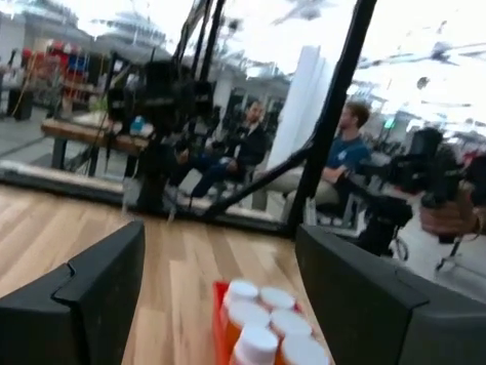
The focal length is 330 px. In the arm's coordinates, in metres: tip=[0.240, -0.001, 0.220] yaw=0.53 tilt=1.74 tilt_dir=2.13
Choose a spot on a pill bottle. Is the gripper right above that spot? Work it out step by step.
Pill bottle: at (255, 349)
Going straight down, the gripper lands: below the image
Offset right in the image ≈ 0.080 m
Offset up in the image ≈ 0.174 m
Image right, in the arm's axes = (cos(yaw), sin(yaw)) = (cos(0.53), sin(0.53)) = (0.863, 0.506)
Image up, in the arm's axes = (-sin(yaw), cos(yaw)) = (-0.506, 0.863)
Move = offset right · image right + offset up · image up = 0.080 · (0.863, 0.506) + 0.174 · (-0.506, 0.863) = (-0.019, 0.191) m
New position = tip + move = (0.240, -0.001) + (-0.019, 0.191) = (0.221, 0.190) m
Distance to move = √((-0.019)² + 0.191²) = 0.192 m
Lined up (within 0.02 m)? 0.192 ≥ 0.02, so no
